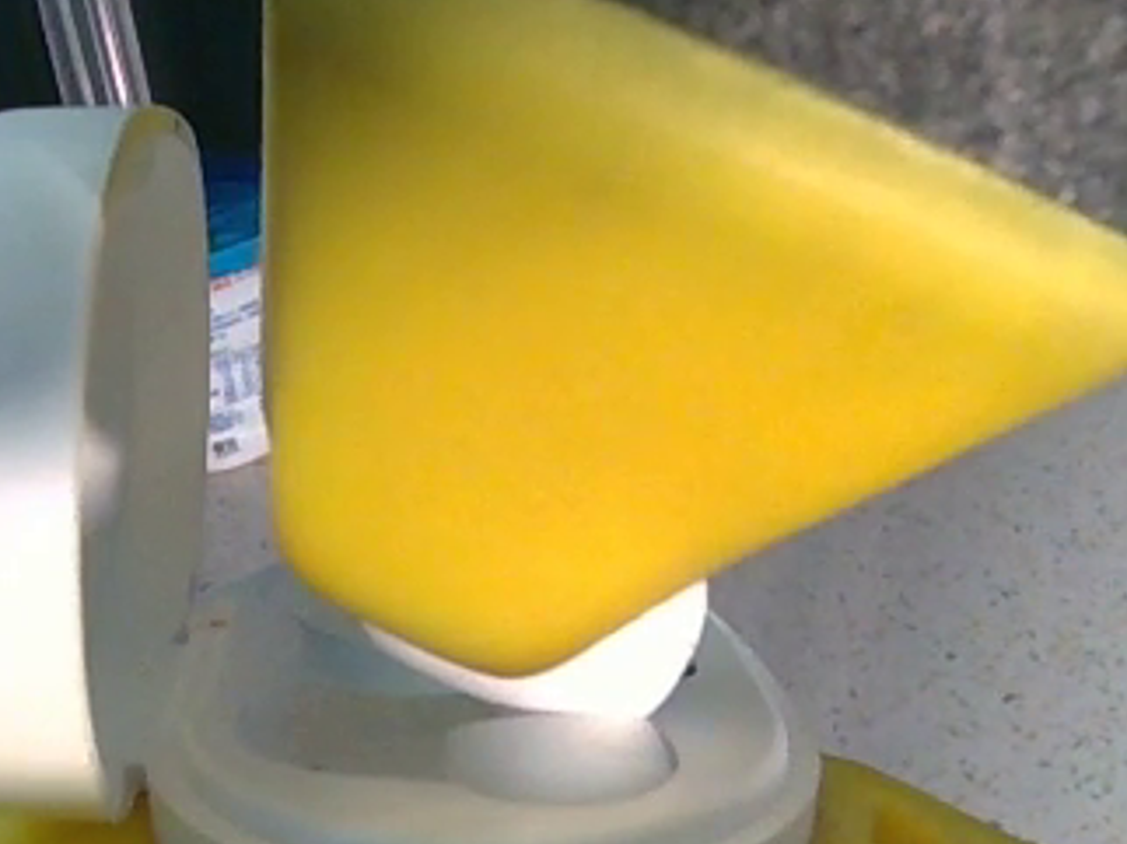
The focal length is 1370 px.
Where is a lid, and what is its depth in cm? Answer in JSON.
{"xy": [54, 390], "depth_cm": 5.9}
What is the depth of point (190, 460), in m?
0.100
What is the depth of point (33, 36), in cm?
80.2
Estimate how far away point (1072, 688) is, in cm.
39.3
